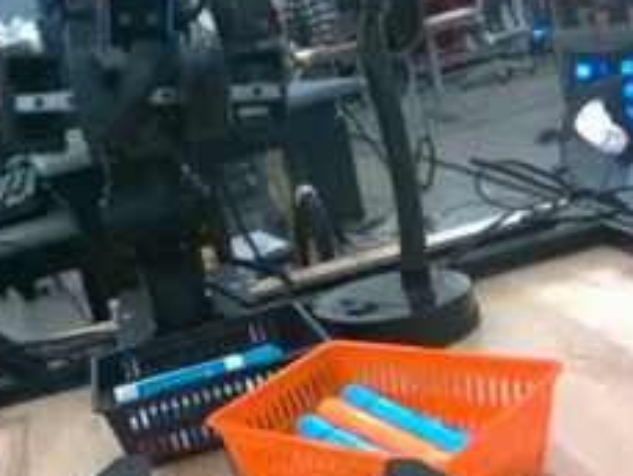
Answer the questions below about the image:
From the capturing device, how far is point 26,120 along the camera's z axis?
0.547 metres

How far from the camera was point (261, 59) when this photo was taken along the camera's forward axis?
0.608 m

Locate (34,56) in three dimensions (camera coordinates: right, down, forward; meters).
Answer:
(-0.175, -0.112, 0.548)

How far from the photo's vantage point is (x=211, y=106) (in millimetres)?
568

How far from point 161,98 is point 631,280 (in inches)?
14.81

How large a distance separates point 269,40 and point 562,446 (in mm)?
314

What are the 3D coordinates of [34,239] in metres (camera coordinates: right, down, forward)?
(-0.366, 0.001, 1.131)

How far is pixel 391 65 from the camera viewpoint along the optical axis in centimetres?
71.0

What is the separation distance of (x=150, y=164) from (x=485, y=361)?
0.332 m

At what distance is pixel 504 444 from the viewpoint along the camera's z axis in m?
0.428

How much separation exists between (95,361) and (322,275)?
0.264 metres

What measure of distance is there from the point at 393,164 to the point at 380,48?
88mm

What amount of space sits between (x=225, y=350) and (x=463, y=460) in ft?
0.936

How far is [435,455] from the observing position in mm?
434

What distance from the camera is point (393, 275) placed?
0.765 meters

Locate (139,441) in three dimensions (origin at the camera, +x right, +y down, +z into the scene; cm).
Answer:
(-11.3, 12.9, 55.4)

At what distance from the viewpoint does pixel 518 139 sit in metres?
4.455

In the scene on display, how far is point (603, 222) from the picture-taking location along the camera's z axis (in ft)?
2.651
